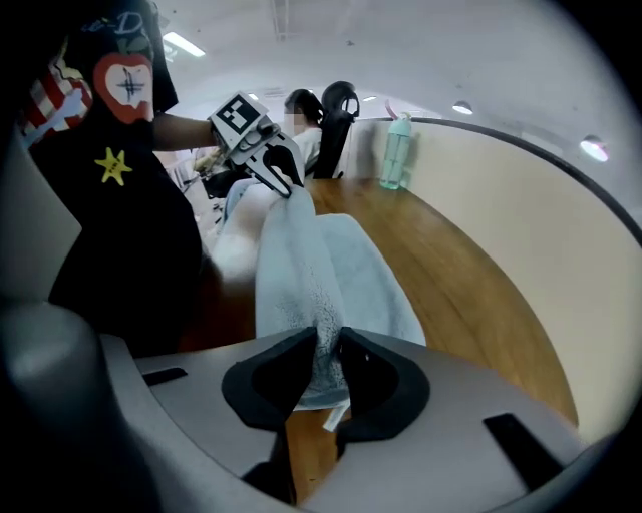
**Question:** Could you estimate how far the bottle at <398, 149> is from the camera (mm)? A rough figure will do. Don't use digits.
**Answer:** Four hundred twenty-six millimetres.

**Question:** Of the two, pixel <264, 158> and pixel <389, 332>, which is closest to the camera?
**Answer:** Pixel <389, 332>.

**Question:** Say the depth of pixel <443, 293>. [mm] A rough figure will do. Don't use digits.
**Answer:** One hundred ninety-three millimetres.

